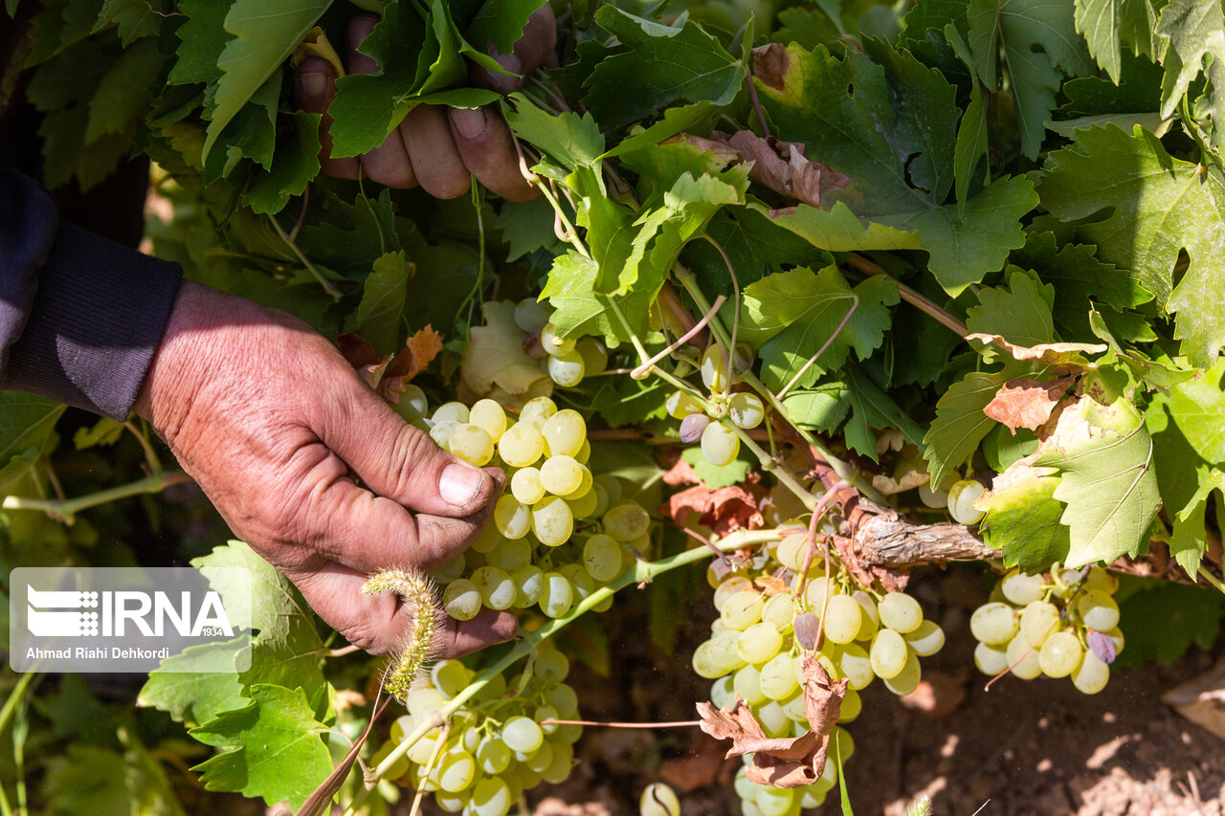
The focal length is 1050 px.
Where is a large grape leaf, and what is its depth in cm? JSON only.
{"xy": [888, 158], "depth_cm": 47.2}
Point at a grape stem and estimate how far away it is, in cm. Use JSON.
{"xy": [550, 629], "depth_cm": 51.6}
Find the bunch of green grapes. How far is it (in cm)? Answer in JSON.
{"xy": [794, 628], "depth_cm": 48.7}
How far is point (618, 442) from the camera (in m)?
0.575
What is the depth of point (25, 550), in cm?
67.6
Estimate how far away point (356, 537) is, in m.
0.459
